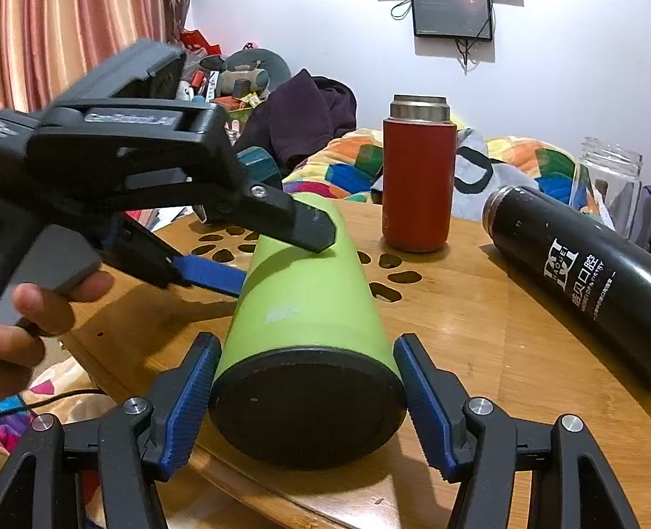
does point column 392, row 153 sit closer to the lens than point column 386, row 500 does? nope
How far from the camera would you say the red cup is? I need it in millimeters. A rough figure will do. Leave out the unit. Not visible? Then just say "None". 243
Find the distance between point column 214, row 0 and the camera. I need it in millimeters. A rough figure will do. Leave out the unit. 1659
